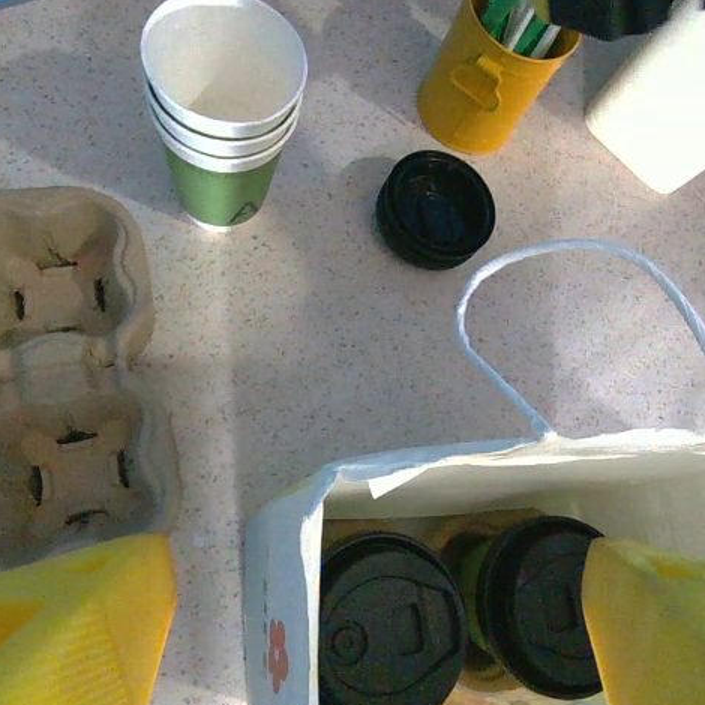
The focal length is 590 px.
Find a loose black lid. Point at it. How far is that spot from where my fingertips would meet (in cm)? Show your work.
Where the fingertips would meet: at (376, 569), depth ≈ 9.3 cm
Loose black lid: at (435, 209), depth ≈ 46.0 cm
Forward = object depth - fingertip depth = 46.0 - 9.3 = 36.7 cm
Right of the fingertips ≈ 5.1 cm
Down from the fingertips ≈ -14.9 cm
Total distance = √(forward² + right² + down²) = √(36.7² + 5.1² + (-14.9)²) = 39.9 cm
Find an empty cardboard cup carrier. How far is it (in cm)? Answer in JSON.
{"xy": [47, 378], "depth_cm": 30.1}
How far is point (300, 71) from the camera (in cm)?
32.1
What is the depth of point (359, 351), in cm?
43.6
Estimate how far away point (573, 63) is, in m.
0.58
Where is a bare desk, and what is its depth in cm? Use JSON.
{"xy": [324, 341], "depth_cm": 43.1}
